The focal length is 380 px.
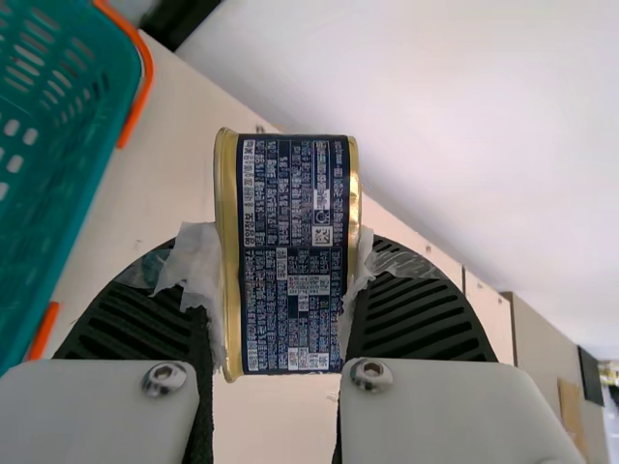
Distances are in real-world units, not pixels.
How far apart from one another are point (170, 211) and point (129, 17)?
21.4 cm

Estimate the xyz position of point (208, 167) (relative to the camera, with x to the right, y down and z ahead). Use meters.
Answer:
(-0.113, -0.064, 0.420)

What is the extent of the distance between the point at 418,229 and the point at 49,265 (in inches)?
27.59

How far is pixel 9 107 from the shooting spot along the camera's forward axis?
30.4cm

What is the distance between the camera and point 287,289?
121 mm

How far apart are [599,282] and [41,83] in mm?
1192

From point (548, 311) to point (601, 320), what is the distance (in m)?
0.127

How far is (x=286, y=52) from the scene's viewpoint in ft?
1.535

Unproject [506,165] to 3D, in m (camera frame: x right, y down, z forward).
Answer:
(0.325, -0.098, 0.621)

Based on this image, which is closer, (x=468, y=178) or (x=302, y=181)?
(x=302, y=181)

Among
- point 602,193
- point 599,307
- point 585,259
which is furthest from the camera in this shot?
point 599,307

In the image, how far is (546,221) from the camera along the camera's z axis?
0.752 meters

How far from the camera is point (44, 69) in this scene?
1.044ft

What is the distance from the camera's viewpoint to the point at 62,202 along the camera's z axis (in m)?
0.256

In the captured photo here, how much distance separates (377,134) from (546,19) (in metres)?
0.255

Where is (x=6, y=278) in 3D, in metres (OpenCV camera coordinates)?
(-0.211, 0.037, 0.259)

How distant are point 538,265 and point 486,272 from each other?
129mm

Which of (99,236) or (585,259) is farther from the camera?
(585,259)

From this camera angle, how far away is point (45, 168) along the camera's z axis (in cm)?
29.9

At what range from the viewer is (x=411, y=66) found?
0.467 meters

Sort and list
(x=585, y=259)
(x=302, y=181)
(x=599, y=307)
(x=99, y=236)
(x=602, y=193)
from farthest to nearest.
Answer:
(x=599, y=307) → (x=585, y=259) → (x=602, y=193) → (x=99, y=236) → (x=302, y=181)

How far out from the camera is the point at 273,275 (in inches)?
4.71
